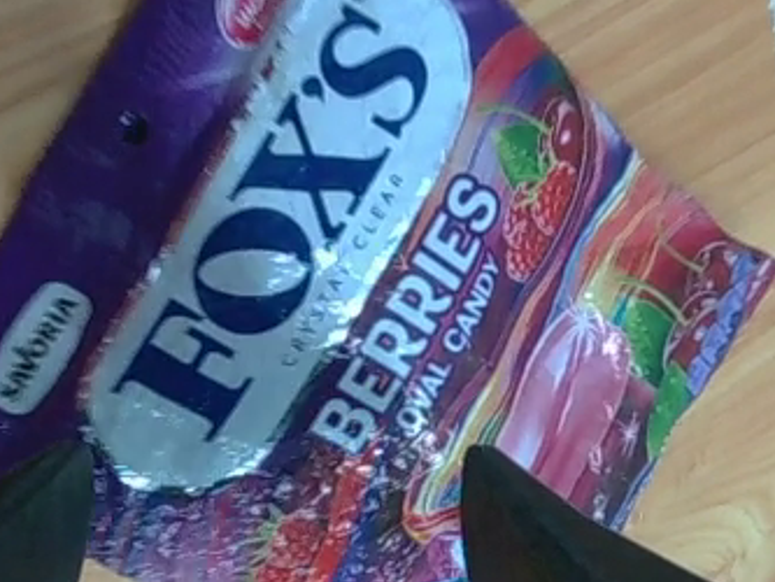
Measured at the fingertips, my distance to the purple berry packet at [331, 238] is 4 cm.
